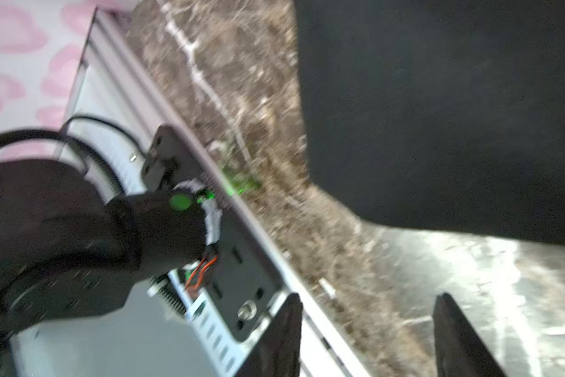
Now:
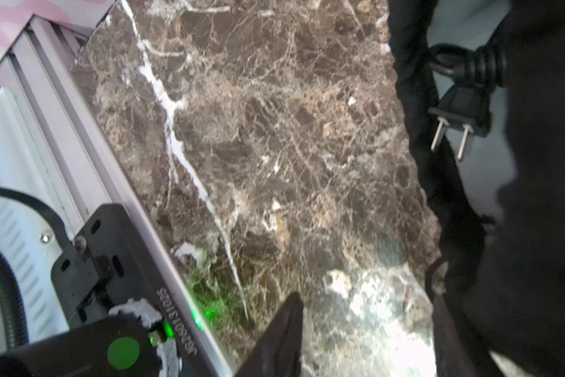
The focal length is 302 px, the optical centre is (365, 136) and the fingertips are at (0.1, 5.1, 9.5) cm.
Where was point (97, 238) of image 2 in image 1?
[161, 148]
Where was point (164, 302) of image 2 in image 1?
[205, 179]
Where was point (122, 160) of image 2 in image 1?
[168, 95]
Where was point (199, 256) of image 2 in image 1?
[223, 147]
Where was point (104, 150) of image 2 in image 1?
[156, 92]
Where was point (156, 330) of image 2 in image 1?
[202, 195]
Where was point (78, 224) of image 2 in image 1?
[149, 143]
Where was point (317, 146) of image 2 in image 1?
[285, 49]
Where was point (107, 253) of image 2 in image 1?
[168, 155]
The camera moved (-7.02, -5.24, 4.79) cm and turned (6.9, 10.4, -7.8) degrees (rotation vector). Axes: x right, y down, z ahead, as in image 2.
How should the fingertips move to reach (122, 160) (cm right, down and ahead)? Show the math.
In image 1: (168, 95)
Lens distortion: small, but non-square pixels can throw off triangulation
Estimated depth ≈ 22.9 cm
Right of the camera = (x − centre x) × depth / focal length = (122 − 365) × 22.9 / 302 = -18.4 cm
Down from the camera = (y − centre y) × depth / focal length = (160 − 136) × 22.9 / 302 = 1.8 cm
Offset = (right, down, depth) − fingertips = (-18.4, 1.8, 22.9) − (0.1, 5.1, 9.5) = (-18.5, -3.3, 13.4) cm
Between the fingers? no
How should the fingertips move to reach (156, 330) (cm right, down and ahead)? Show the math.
In image 1: (202, 195)
Lens distortion: small
Corrected for the turn = (202, 195) rotated by (-6.9, -10.4, 7.8) degrees = (105, 214)
Shift in y = 214 − 330 = -116 px
Pixels from centre = 214 − 136 = 78 px
Depth = (focal length × move down − pixels from centre × move ahead) / shift = (302 × (-5.24) − 78 × 4.79) / (-116) = (-1582.48 − 373.62) / (-116) = -1956.1 / (-116) = 16.9 cm
Right of the camera ≈ -11.8 cm
Down from the camera ≈ 10.2 cm
Offset = (right, down, depth) − fingertips = (-11.8, 10.2, 16.9) − (0.1, 5.1, 9.5) = (-11.9, 5.1, 7.4) cm
Between the fingers? no
